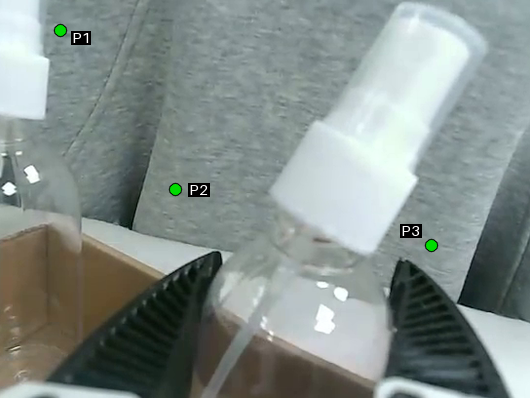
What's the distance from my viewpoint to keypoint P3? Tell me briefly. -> Depth: 233 millimetres.
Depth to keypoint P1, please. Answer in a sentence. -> Its depth is about 229 millimetres.
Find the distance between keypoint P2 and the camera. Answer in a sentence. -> I'd estimate 250 millimetres.
